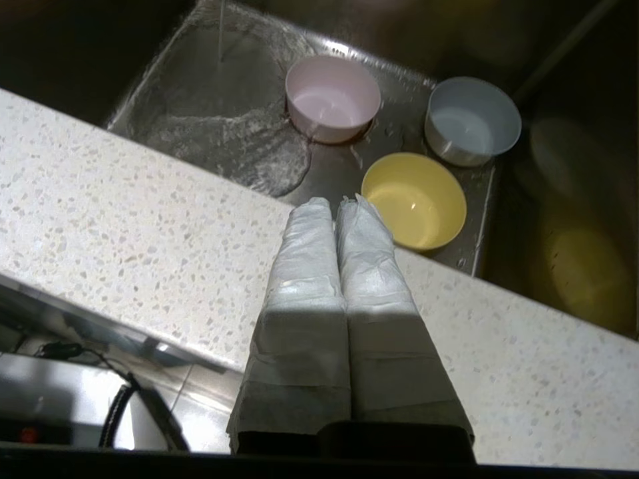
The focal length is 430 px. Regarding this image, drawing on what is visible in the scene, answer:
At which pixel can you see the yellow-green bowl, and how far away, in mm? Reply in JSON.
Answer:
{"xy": [414, 200], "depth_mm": 461}

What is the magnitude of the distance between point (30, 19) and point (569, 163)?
18.33 inches

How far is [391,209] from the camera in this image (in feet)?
1.503

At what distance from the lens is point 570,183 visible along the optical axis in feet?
1.207

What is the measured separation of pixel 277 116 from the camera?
49.8 centimetres

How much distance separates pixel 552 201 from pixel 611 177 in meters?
0.058

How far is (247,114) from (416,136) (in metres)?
0.202

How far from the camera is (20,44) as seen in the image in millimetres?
331

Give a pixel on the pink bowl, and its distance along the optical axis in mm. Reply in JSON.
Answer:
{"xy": [332, 97], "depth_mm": 513}

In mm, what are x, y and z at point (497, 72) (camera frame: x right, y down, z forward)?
(208, -196, 517)

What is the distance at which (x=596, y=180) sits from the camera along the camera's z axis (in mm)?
341

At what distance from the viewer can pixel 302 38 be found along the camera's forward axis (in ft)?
1.795

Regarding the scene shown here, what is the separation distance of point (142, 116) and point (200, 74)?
3.46 inches

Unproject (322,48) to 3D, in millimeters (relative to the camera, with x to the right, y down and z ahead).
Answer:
(3, -243, 547)

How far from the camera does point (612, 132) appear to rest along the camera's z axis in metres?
0.346

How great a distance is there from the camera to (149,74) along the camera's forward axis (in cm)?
49.4

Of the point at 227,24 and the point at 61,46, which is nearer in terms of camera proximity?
the point at 61,46

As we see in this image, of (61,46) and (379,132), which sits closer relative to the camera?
(61,46)
